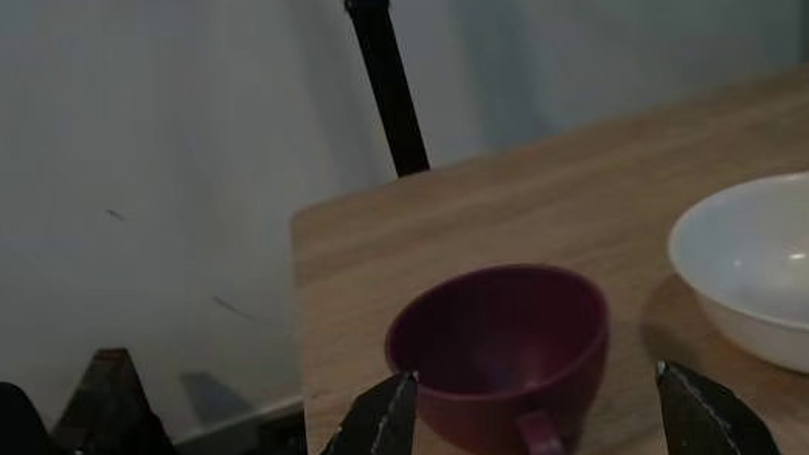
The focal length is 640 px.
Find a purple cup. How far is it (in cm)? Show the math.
Location: (502, 347)
Edge pixels: (390, 326), (595, 394)
Size in the image = sqrt((595 - 390)**2 + (394 - 326)**2) = 216 px
Real size ~ 9.6 cm
Distance = focal length * real size / size in the image = 640 * 9.6 / 216 = 28.4 cm
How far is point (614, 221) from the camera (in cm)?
46.0
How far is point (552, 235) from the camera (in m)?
0.461
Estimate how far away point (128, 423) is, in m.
1.063
